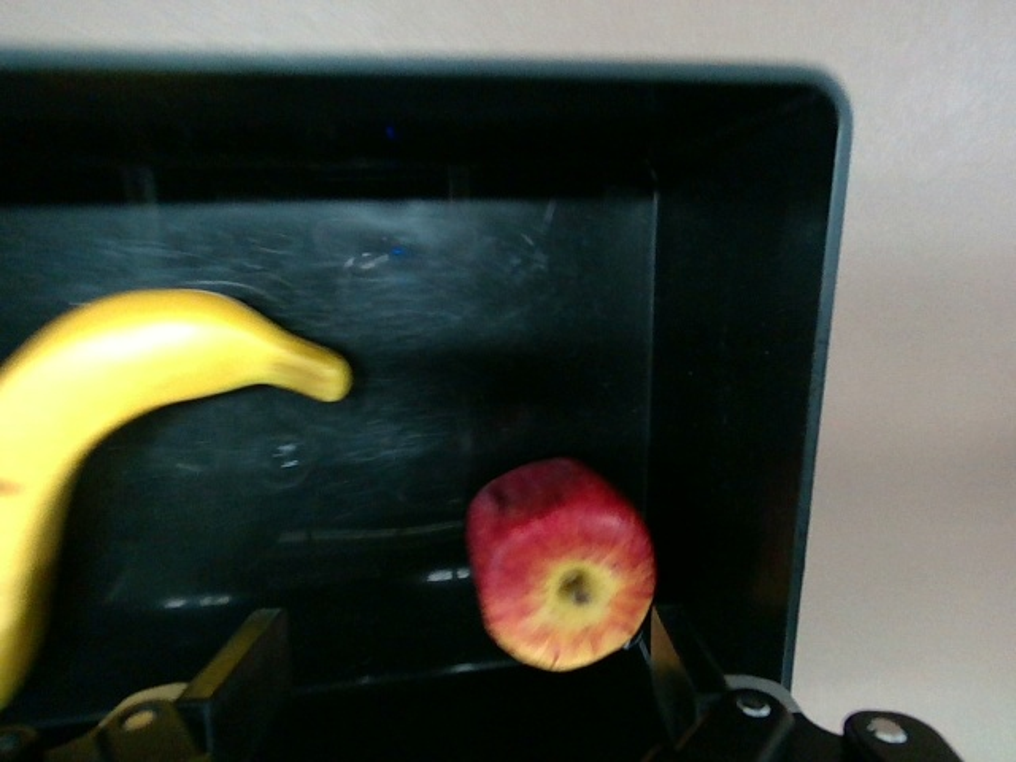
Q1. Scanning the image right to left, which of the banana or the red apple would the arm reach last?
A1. the banana

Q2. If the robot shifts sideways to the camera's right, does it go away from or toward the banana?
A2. away from

